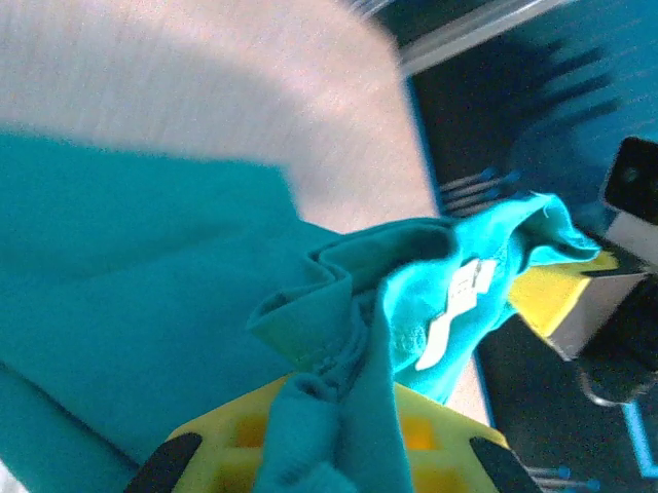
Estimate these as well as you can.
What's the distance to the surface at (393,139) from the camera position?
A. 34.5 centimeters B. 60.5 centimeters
B. 60.5 centimeters
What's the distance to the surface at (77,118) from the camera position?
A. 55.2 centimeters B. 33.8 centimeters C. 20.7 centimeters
C. 20.7 centimeters
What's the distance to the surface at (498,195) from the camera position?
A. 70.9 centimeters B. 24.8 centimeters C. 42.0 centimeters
A. 70.9 centimeters
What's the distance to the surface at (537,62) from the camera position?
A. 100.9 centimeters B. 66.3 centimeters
B. 66.3 centimeters
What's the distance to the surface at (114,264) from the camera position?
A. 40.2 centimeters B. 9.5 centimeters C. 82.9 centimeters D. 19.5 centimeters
D. 19.5 centimeters
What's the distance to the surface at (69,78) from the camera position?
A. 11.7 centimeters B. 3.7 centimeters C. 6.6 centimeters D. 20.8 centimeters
D. 20.8 centimeters
